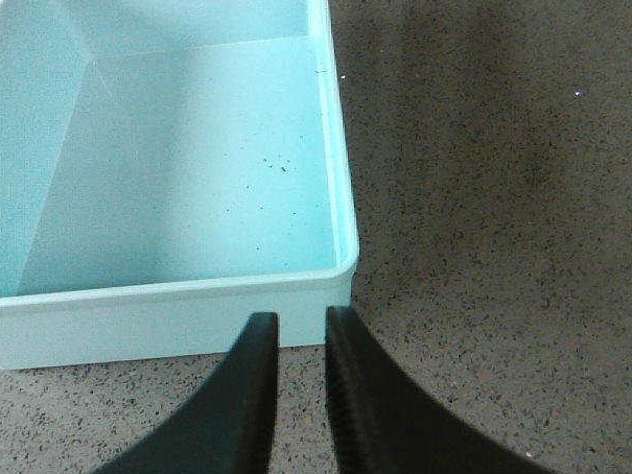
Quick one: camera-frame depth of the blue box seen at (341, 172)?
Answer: about 250 mm
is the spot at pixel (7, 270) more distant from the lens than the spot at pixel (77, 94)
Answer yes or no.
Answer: no
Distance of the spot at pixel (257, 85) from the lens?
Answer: about 437 mm
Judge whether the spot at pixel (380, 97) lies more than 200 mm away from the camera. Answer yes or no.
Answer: yes
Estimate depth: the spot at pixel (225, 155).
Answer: about 395 mm
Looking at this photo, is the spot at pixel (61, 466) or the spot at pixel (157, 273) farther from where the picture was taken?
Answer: the spot at pixel (157, 273)
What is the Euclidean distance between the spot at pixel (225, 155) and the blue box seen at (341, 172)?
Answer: about 170 mm
